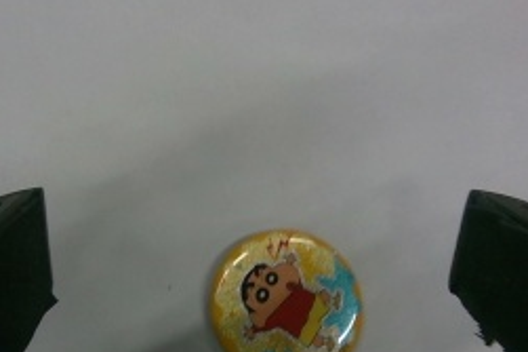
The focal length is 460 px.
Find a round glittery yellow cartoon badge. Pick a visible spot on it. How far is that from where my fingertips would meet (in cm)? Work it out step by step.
Where the fingertips would meet: pixel (247, 225), depth ≈ 11.4 cm
Round glittery yellow cartoon badge: pixel (287, 304), depth ≈ 13.1 cm
Ahead = object depth − fingertip depth = 13.1 − 11.4 = 1.7 cm
Right of the fingertips ≈ 1.3 cm
Down from the fingertips ≈ 2.4 cm
Total distance = √(ahead² + right² + down²) = √(1.7² + 1.3² + 2.4²) = 3.2 cm
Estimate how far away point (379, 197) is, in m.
0.147
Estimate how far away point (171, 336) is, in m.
0.135
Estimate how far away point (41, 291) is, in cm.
9.1
